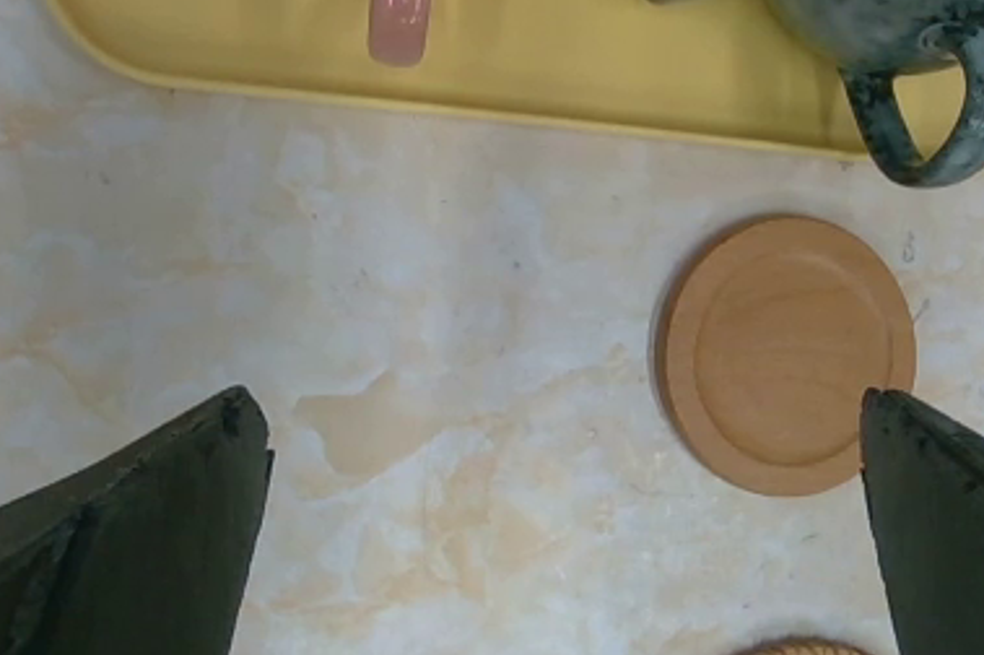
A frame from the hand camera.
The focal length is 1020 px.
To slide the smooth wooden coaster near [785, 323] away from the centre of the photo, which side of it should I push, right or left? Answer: left
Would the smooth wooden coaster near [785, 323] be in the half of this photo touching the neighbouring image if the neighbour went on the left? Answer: no
